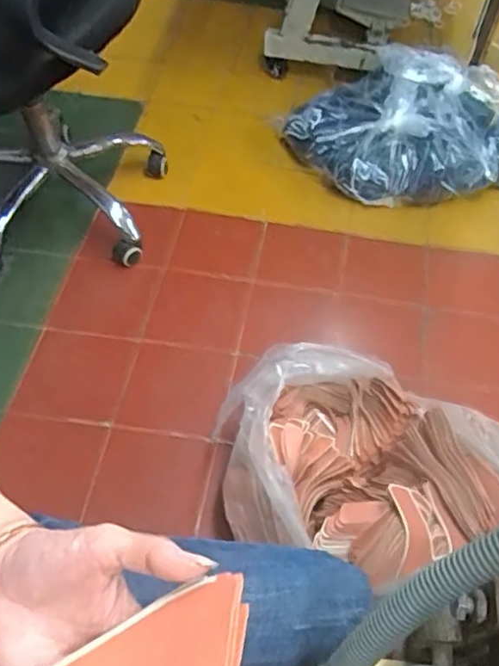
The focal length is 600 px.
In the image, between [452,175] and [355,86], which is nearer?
[452,175]

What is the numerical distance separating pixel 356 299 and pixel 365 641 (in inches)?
39.83

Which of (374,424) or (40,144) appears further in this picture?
(40,144)

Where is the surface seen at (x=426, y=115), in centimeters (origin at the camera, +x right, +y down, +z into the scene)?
(42.4, -51.1, 140.8)

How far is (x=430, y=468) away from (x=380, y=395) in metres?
0.149

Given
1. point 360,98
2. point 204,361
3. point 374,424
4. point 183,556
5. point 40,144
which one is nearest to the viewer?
point 183,556

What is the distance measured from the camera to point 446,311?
4.063 feet

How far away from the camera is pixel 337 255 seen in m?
1.384

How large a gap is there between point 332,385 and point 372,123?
27.33 inches

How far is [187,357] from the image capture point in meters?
1.222

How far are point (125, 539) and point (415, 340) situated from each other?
3.396 ft

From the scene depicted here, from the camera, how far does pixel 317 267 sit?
1.389 meters

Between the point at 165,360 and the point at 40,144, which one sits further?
the point at 40,144

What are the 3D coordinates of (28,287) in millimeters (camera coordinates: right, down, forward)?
(-449, -89, 1311)

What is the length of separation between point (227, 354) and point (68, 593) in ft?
3.022

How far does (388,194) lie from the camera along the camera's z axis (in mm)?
1402

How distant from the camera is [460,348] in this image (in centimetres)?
120.9

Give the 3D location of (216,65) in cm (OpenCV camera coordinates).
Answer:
(-7.7, -70.9, 166.5)

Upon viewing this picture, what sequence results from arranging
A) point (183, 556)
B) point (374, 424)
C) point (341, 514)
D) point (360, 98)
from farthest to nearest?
point (360, 98), point (374, 424), point (341, 514), point (183, 556)

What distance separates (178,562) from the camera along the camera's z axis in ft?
0.957

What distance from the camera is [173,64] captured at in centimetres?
161.6

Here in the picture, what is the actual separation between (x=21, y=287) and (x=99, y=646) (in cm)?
111.8

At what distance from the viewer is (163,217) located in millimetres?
1489
